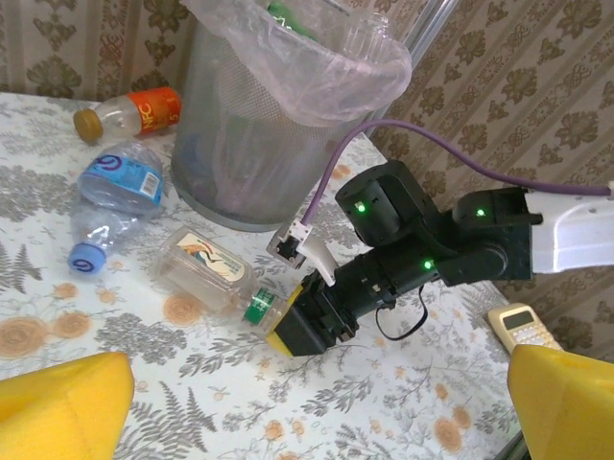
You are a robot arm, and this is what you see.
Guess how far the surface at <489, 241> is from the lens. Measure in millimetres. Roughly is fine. About 308 mm
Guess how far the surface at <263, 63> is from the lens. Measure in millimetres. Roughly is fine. About 336 mm
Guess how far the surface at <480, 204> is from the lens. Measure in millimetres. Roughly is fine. About 331 mm
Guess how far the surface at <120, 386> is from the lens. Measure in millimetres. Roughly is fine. About 88 mm
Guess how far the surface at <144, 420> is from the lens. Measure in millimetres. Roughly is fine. About 332 mm
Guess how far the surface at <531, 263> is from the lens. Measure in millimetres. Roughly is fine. About 305 mm
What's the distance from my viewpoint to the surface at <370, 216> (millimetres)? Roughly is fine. About 336 mm
